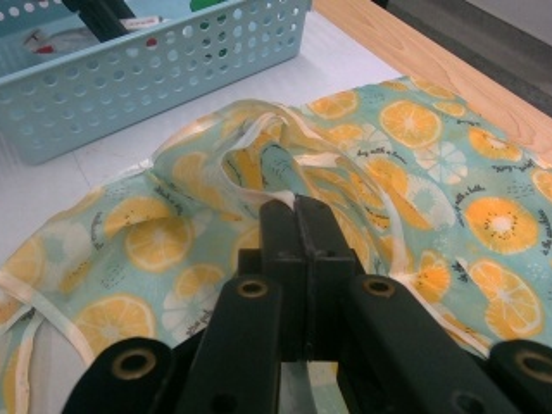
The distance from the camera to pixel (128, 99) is twenty-nine centimetres.
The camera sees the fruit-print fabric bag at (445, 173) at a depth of thirty centimetres.
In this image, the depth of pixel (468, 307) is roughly twenty-four centimetres.
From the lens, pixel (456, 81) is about forty centimetres away.
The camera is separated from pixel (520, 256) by twenty-six centimetres.
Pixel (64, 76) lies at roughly twenty-five centimetres from the camera.
